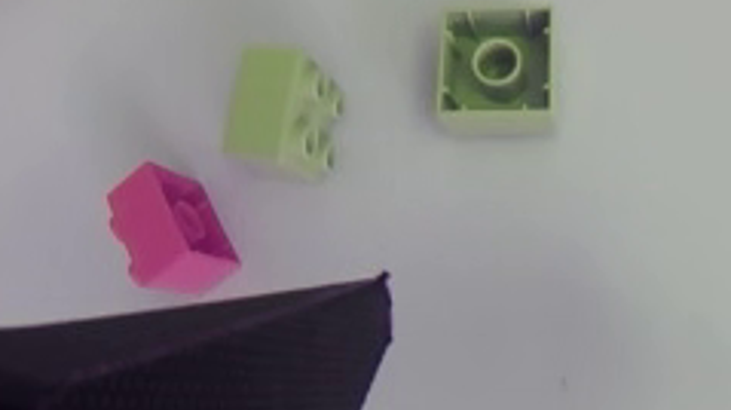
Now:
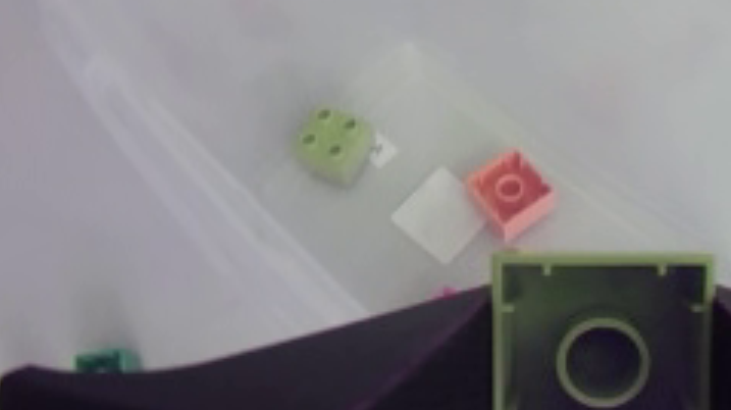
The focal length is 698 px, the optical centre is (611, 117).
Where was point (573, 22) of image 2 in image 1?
out of view
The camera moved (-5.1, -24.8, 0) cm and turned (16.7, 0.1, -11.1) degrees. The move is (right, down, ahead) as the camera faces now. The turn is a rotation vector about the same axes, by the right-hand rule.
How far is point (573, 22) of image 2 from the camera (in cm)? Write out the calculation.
Same point in image 1: out of view, so can't triangulate
Estimated depth ≈ 30.3 cm
